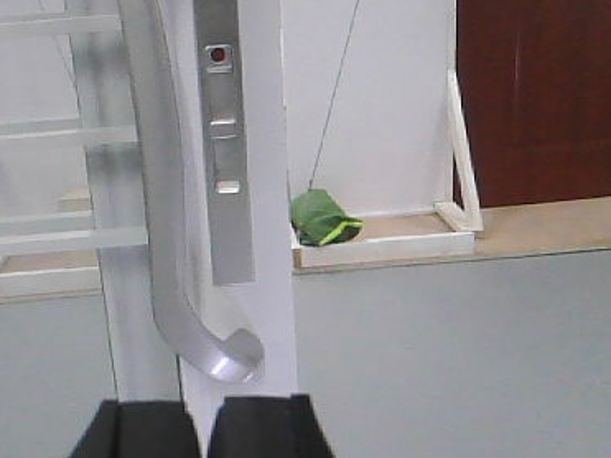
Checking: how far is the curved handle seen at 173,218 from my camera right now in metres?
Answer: I'd estimate 0.46 metres.
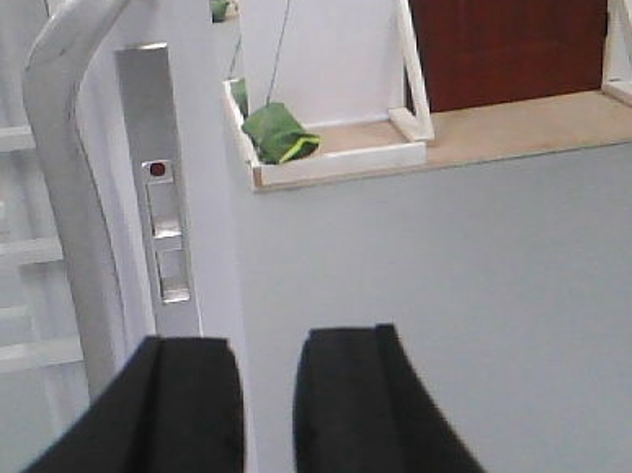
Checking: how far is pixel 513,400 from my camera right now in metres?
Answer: I'd estimate 1.68 metres.
